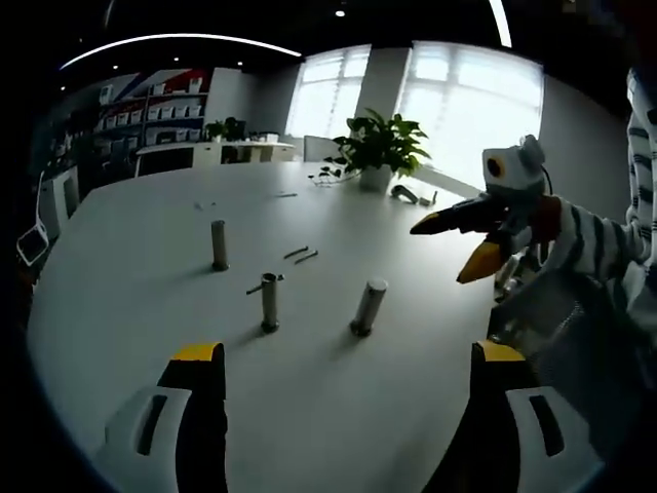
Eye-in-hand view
**Question:** Estimate how far the potted plant seen at <377, 153> lies from point <373, 86> in the physical scene. (in metres) Roughly is fine.
**Answer:** 2.45 m

**Question:** Estimate how far point <165, 278> lies from point <338, 418> in the physical scene. (in metres) Roughly is fine.
**Answer:** 0.26 m

**Question:** Estimate how far point <204, 233> lies from point <358, 350> in the physical scene. (in metres) Roughly is fine.
**Answer:** 0.32 m

**Question:** Estimate how far point <263, 110> lies from point <211, 313> in the physical scene. (in metres) Roughly is fine.
**Answer:** 5.57 m

**Question:** How much distance separates the camera from the potted plant seen at <377, 153>? (in metres) Roughly is fine.
**Answer:** 0.80 m

**Question:** Find the depth of point <204, 233>. (in metres) Roughly is fine.
**Answer:** 0.33 m

